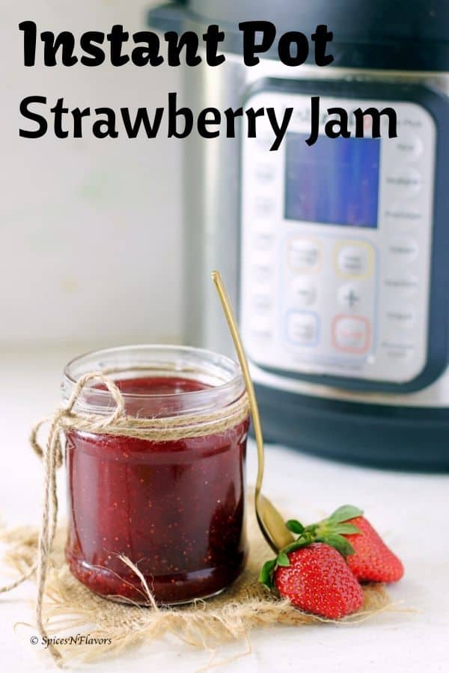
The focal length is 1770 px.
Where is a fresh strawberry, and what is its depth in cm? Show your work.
Position in the image: (354, 544)
Endpoints: (288, 521), (402, 575)
Apparent size = √((402 - 288)² + (575 - 521)²) = 126 px
True size ≈ 5.3 cm
Depth = focal length · true size / apparent size = 1770 · 5.3 / 126 = 74.5 cm
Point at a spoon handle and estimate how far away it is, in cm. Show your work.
Position in the image: (245, 374)
Endpoints: (216, 271), (257, 506)
Apparent size = √((257 - 216)² + (506 - 271)²) = 239 px
True size ≈ 10.1 cm
Depth = focal length · true size / apparent size = 1770 · 10.1 / 239 = 74.8 cm
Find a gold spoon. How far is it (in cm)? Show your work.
Position in the image: (261, 504)
Endpoints: (218, 273), (277, 551)
Apparent size = √((277 - 218)² + (551 - 273)²) = 284 px
True size ≈ 12.3 cm
Depth = focal length · true size / apparent size = 1770 · 12.3 / 284 = 76.7 cm
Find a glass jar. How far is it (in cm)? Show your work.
Position in the image: (156, 478)
Endpoints: (156, 601), (159, 345)
Apparent size = √((159 - 156)² + (601 - 345)²) = 256 px
True size ≈ 10.6 cm
Depth = focal length · true size / apparent size = 1770 · 10.6 / 256 = 73.3 cm
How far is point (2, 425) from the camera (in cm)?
94.9
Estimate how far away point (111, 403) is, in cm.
72.0
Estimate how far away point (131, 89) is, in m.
1.056
